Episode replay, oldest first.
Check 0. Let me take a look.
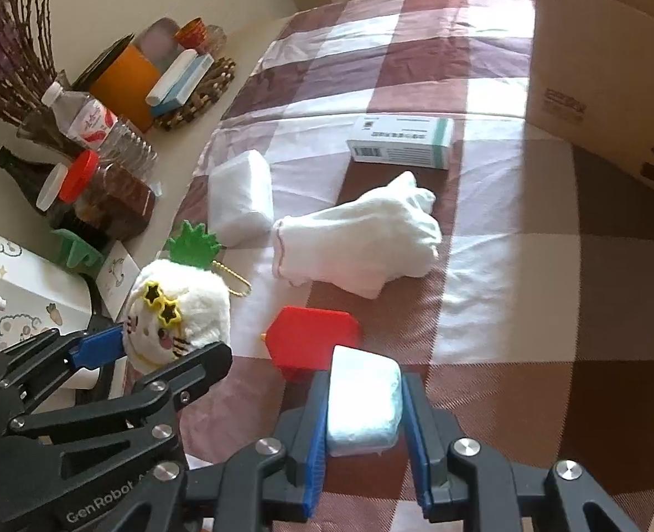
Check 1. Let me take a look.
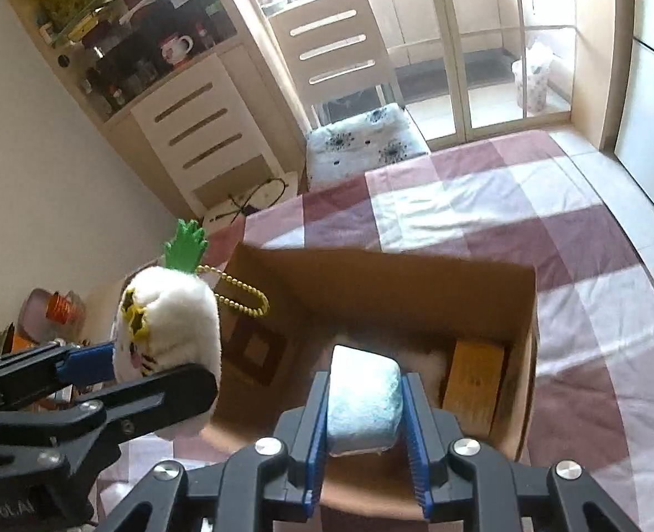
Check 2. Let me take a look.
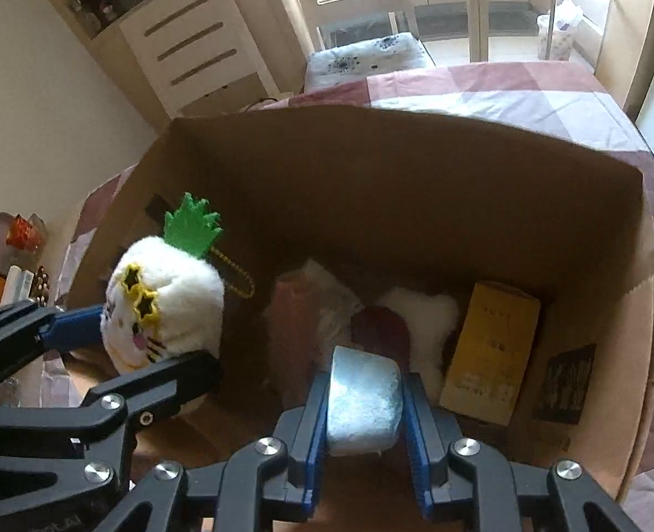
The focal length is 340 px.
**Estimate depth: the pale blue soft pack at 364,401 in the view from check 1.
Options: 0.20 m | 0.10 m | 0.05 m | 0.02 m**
0.10 m

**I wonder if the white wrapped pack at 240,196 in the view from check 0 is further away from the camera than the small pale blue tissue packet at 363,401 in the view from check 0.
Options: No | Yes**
Yes

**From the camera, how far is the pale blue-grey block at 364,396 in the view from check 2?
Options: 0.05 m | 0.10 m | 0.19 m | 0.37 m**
0.10 m

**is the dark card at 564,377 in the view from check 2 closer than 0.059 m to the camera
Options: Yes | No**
No

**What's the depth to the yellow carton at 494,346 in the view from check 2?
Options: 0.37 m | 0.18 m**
0.18 m

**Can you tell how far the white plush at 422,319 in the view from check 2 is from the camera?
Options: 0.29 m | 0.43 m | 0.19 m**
0.19 m

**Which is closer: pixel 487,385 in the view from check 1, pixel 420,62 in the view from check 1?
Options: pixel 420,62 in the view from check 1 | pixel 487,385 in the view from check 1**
pixel 487,385 in the view from check 1

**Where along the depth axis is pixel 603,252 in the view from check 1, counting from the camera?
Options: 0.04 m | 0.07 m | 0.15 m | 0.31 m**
0.31 m

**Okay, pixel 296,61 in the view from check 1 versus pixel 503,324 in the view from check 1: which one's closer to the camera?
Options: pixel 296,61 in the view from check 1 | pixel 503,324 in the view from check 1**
pixel 503,324 in the view from check 1

